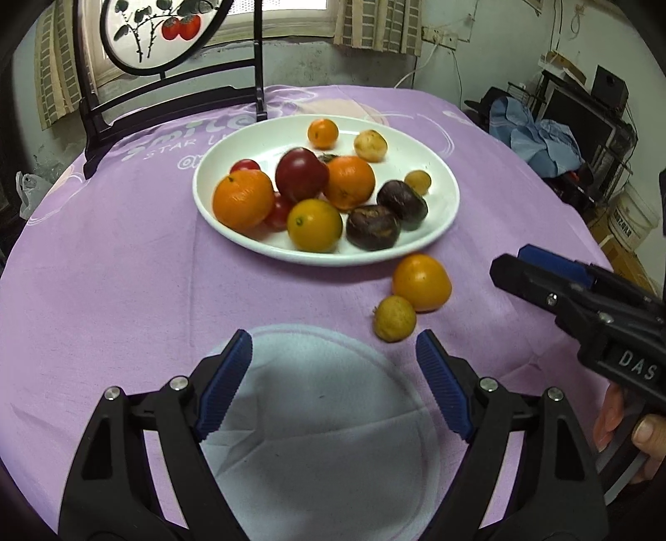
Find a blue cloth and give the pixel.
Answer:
(541, 141)

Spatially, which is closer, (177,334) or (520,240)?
(177,334)

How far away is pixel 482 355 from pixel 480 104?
1.216 metres

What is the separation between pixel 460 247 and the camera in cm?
20.9

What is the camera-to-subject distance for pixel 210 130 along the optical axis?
32.6 centimetres

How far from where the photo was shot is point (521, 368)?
0.459 ft

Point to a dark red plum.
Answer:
(300, 174)

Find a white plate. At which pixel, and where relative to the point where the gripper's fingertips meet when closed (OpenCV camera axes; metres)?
(441, 220), offset (0.089, -0.071, 0.064)

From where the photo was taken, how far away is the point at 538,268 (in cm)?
9.4

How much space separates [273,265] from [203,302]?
5.9 centimetres

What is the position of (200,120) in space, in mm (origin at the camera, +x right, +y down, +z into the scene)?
(-235, -255, 357)

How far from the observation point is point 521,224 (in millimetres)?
234

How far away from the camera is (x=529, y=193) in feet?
0.926

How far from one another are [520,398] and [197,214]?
10.29 inches

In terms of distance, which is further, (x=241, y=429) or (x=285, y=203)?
(x=285, y=203)

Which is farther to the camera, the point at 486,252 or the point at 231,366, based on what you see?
the point at 486,252

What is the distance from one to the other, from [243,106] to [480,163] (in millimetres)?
422

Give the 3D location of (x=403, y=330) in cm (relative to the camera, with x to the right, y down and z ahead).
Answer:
(4.1, 3.9, 14.2)

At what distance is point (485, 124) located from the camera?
2.839 ft

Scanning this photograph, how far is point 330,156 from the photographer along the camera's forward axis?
239 mm
